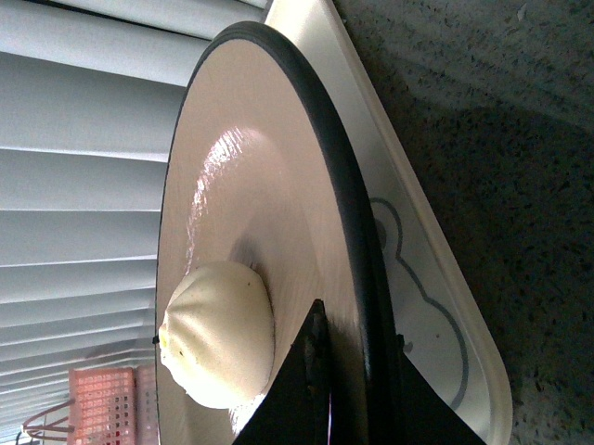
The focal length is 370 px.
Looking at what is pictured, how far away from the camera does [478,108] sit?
124mm

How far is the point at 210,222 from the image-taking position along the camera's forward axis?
8.32 inches

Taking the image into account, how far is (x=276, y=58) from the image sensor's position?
0.298ft

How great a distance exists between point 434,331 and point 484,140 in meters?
0.068

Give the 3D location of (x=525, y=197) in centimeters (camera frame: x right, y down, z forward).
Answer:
(6.9, -0.9, 11.1)

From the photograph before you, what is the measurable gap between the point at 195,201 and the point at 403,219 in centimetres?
13.0

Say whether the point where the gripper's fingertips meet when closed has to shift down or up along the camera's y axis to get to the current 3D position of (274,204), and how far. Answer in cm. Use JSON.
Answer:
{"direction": "up", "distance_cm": 3.1}

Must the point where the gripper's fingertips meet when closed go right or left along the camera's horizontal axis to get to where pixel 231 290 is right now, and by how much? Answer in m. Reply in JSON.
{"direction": "left", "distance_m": 0.034}

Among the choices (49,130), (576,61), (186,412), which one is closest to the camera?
(576,61)

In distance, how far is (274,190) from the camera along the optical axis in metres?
0.137

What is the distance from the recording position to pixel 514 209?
0.113 meters

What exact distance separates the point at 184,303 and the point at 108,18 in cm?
24.5

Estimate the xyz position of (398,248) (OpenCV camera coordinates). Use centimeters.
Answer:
(4.0, 0.9, 14.7)

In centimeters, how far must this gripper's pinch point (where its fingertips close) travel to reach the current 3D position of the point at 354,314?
3.3

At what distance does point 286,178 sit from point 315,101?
0.045m

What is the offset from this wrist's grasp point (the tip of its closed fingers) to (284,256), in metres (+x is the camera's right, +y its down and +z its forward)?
(-0.013, -0.012, 0.036)

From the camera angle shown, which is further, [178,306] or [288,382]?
[178,306]

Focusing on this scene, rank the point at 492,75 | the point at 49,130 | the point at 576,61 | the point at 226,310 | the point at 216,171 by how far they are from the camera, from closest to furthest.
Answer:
the point at 576,61 < the point at 492,75 < the point at 226,310 < the point at 216,171 < the point at 49,130

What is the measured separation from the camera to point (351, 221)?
0.068m

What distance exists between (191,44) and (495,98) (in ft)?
0.823

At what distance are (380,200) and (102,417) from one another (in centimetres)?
120.8

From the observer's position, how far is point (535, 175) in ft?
0.355

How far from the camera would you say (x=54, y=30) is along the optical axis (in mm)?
264

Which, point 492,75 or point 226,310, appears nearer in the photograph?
point 492,75

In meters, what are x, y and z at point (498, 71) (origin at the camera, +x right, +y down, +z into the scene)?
(0.065, -0.050, 0.118)

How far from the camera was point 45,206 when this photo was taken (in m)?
0.435
